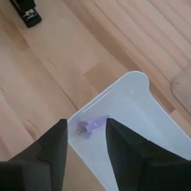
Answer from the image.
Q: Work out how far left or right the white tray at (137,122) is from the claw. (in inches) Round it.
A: right 4 in
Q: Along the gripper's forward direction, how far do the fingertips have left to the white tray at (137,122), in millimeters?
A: 168 mm
